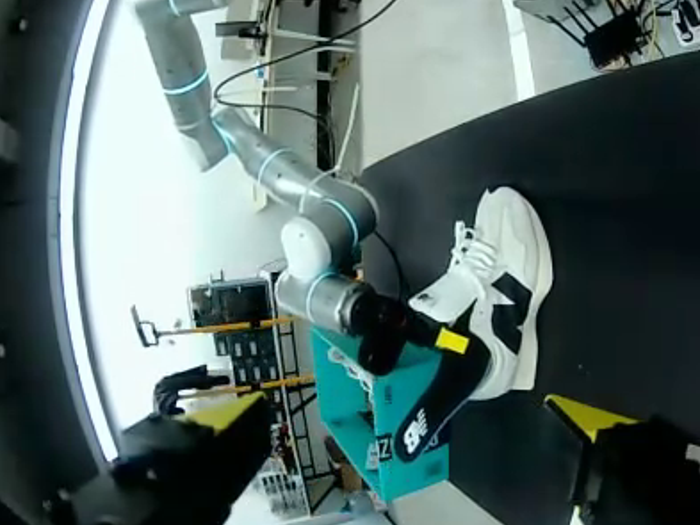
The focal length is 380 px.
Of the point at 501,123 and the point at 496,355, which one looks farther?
the point at 501,123

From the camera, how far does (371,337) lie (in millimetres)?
537

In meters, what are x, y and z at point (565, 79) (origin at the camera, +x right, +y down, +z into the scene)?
(0.723, -0.651, 1.031)

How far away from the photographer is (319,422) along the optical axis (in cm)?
355.5

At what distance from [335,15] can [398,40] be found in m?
1.573

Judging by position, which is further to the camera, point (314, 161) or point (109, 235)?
point (314, 161)

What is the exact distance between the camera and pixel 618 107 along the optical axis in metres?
0.303

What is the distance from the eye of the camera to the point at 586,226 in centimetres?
36.8

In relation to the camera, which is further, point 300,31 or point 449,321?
point 300,31

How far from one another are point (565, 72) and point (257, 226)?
9.229 feet

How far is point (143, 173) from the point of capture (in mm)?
2920

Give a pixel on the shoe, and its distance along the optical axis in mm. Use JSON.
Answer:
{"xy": [513, 280], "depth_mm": 428}

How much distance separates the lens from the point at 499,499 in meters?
0.530

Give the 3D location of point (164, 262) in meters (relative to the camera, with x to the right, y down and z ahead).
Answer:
(-1.643, -0.008, 3.028)

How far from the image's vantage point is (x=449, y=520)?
6.701 feet

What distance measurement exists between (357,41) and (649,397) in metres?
3.256

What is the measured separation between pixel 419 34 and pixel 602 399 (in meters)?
2.232

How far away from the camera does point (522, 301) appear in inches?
16.84
